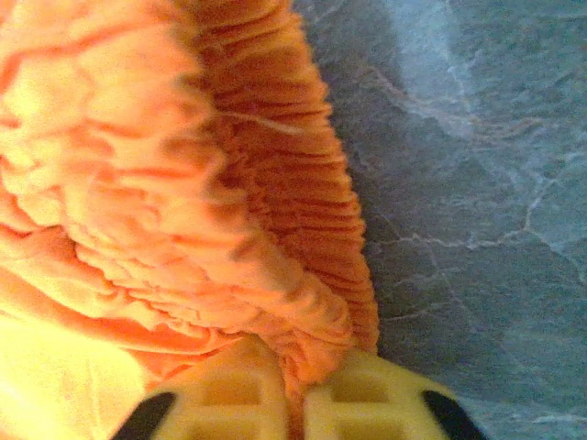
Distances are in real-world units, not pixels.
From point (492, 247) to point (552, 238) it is 0.9 cm.
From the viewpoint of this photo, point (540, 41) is 5.1 cm away.
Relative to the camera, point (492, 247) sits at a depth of 6.6 cm.
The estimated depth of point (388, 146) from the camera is 6.8 cm.
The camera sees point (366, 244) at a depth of 7.9 cm.
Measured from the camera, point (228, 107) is 6.9 cm away.
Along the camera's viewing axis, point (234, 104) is 6.9 cm out.
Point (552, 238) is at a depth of 6.1 cm.
